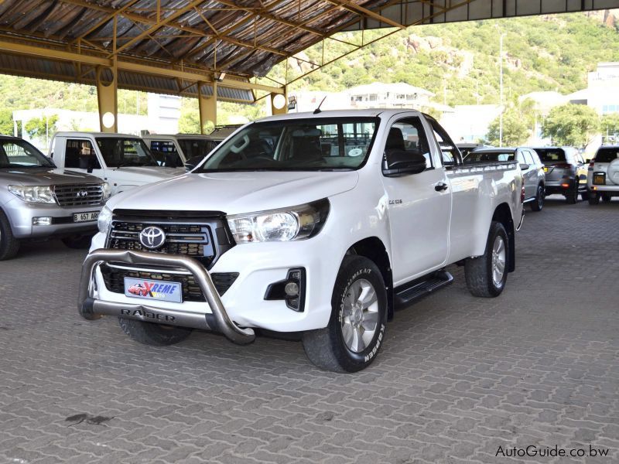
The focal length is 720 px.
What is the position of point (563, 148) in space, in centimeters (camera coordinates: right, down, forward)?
(759, -248, 2141)

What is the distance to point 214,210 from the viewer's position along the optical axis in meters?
4.55

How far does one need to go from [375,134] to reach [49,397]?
3087mm

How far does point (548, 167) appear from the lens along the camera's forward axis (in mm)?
21141

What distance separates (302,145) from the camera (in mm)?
5941

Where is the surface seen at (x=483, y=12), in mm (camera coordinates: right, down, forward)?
(6833, -8628, 28203)

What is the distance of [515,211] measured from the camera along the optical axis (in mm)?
8188

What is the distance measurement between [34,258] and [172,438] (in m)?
7.85

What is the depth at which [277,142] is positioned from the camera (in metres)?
6.09

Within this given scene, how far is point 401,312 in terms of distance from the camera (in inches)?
277

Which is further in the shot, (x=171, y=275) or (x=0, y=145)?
(x=0, y=145)

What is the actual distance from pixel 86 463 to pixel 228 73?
1222 inches

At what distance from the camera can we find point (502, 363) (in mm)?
5258

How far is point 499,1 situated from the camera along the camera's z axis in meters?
27.9

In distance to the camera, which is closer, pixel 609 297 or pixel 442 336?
pixel 442 336

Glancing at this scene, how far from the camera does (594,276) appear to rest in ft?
29.8

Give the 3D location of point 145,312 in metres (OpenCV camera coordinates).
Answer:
(-1.07, 0.52, 4.68)

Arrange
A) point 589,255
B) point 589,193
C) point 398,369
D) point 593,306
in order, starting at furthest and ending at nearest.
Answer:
point 589,193
point 589,255
point 593,306
point 398,369

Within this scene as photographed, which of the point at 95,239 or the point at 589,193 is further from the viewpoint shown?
the point at 589,193

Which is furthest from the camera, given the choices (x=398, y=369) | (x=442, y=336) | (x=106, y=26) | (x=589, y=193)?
(x=106, y=26)

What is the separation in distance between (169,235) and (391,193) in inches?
69.1

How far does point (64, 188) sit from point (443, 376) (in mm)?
7611

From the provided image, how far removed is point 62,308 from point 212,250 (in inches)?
135
